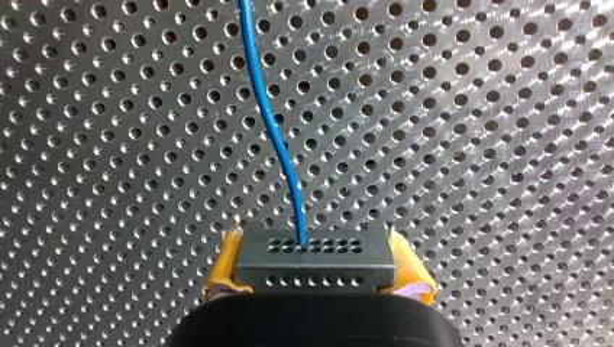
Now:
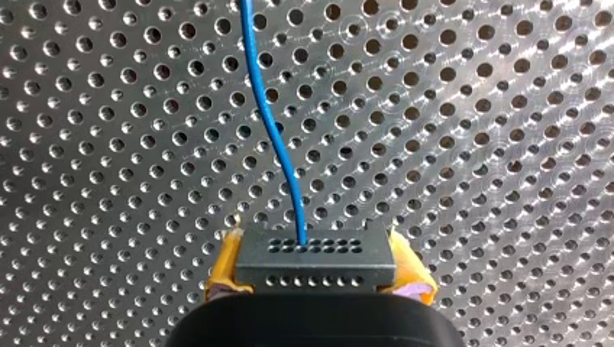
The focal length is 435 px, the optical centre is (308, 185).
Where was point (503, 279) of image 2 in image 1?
[505, 274]
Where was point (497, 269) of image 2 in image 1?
[500, 265]
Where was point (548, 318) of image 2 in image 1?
[544, 308]
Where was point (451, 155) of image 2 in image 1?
[462, 167]
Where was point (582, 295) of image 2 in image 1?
[575, 288]
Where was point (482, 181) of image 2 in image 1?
[489, 190]
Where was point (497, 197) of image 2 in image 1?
[501, 203]
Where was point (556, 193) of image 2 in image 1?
[553, 200]
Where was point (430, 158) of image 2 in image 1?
[444, 169]
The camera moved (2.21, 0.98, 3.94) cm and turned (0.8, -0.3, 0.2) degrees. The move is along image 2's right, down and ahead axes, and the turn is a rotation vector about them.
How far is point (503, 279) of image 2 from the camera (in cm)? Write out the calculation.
In image 1: (505, 274)
Lens distortion: small
Without the rotation = (505, 274) rotated by (-0.8, 0.3, -0.2) degrees = (509, 280)
Disparity in x = 509 - 503 = 6 px, too small to triangulate
Estimated depth ~ 30.1 cm
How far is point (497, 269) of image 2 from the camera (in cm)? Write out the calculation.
In image 1: (500, 265)
Lens distortion: small
Without the rotation = (500, 265) rotated by (-0.8, 0.3, -0.2) degrees = (504, 271)
Disparity in x = 504 - 497 = 7 px, too small to triangulate
Estimated depth ~ 29.7 cm
